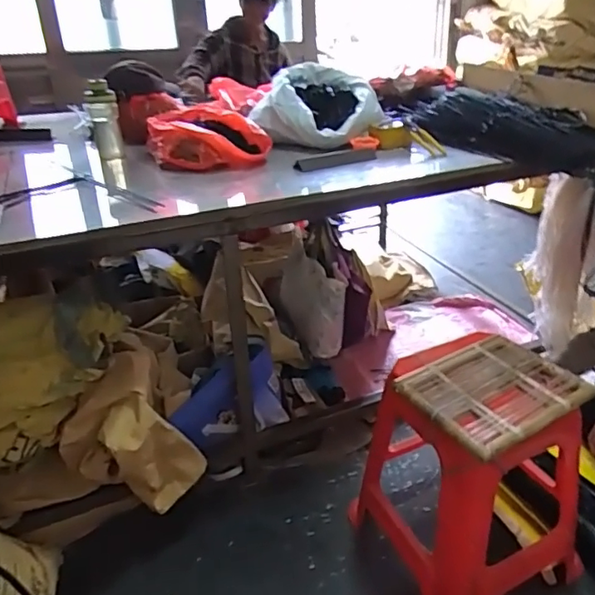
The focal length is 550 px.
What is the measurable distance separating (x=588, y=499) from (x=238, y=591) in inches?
30.91

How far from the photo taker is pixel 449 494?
98.1cm

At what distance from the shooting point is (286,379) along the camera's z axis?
1.564 meters

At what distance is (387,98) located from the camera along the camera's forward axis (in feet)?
5.930

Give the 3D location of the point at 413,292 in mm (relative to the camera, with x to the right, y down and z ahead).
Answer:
(450, -22, 2081)

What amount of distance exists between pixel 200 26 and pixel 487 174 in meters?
1.739

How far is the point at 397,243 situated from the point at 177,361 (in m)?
1.282

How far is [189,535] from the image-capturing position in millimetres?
1274

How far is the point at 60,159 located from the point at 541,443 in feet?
4.818

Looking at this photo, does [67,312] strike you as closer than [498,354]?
No

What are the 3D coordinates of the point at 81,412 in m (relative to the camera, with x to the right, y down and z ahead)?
(-0.440, 0.233, 1.184)

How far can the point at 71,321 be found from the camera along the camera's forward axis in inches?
49.47

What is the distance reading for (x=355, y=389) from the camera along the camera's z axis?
176.9 centimetres

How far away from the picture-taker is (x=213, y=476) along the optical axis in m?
1.379

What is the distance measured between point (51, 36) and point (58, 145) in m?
1.244

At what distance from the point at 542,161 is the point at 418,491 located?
863 millimetres

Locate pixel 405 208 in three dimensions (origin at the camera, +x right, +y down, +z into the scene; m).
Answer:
(0.551, -0.450, 2.709)

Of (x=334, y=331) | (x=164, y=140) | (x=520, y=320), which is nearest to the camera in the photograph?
(x=164, y=140)

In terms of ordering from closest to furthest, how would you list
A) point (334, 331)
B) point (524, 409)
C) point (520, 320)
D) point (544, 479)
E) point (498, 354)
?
point (524, 409) < point (498, 354) < point (544, 479) < point (334, 331) < point (520, 320)

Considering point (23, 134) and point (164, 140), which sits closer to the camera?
point (164, 140)

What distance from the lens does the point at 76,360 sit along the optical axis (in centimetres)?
123.1

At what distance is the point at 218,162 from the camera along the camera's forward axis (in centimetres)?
128.3
